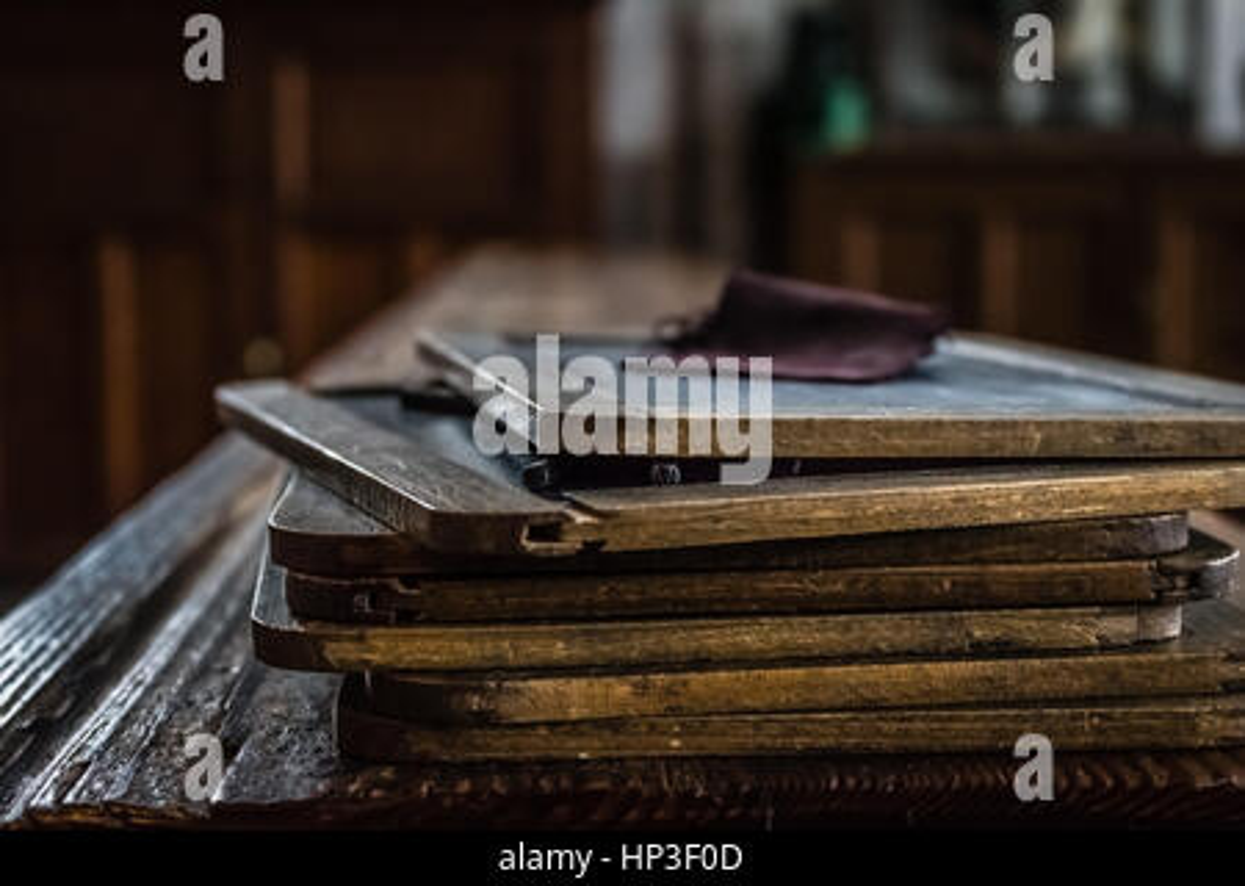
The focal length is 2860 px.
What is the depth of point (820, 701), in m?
0.61
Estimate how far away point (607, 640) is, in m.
0.60
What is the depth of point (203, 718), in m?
0.65
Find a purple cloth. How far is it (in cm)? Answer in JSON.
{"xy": [812, 330], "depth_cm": 83.8}
